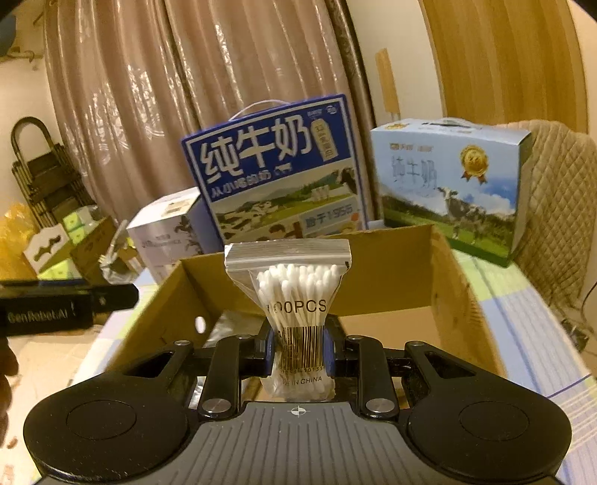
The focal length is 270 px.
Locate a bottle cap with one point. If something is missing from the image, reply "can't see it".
can't see it

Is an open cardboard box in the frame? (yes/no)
Yes

